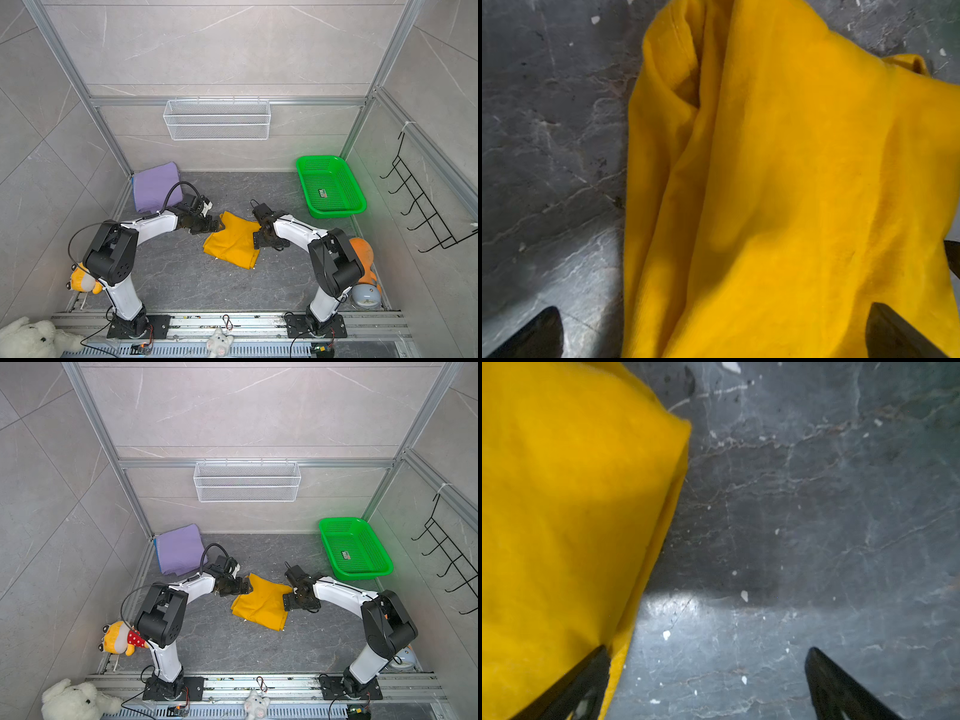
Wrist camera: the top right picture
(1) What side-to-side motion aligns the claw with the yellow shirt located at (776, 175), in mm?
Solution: Should be 23 mm to the right.
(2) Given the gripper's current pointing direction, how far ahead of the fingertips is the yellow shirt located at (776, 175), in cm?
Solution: 3.9 cm.
